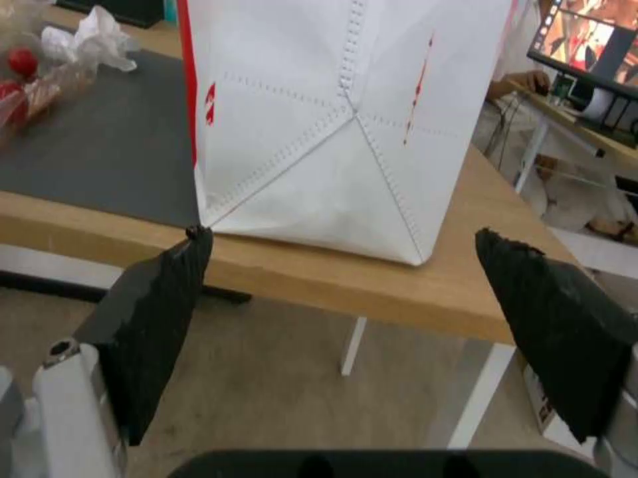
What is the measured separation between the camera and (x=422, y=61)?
0.220 m

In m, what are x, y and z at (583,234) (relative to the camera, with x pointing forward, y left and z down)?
(1.523, -1.254, -0.009)

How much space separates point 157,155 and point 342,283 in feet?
0.730

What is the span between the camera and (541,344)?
9.4 cm

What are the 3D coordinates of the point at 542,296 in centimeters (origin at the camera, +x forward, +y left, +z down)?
(9.4, -6.5, 1.3)

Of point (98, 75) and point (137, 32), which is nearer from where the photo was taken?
point (98, 75)

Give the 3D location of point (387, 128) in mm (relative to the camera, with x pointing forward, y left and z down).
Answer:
(233, -49, -59)

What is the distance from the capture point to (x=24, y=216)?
0.767ft

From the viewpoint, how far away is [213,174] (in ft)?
0.811

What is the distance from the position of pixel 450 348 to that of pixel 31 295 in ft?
5.047

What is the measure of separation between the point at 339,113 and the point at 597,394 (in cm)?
18.6

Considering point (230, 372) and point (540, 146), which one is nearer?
point (230, 372)

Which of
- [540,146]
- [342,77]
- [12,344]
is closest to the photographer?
[342,77]

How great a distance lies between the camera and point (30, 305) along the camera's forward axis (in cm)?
102.6

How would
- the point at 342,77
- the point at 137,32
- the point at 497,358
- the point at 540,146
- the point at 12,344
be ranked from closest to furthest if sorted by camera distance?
the point at 342,77, the point at 497,358, the point at 137,32, the point at 12,344, the point at 540,146

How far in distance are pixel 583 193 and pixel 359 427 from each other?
1314 mm

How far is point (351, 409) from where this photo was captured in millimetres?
1033

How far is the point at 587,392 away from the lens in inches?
3.17

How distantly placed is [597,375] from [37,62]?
54.4 cm

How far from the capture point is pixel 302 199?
249 millimetres

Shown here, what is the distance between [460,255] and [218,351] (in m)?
0.905

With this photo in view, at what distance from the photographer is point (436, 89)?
0.227 meters

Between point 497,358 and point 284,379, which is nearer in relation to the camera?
point 497,358
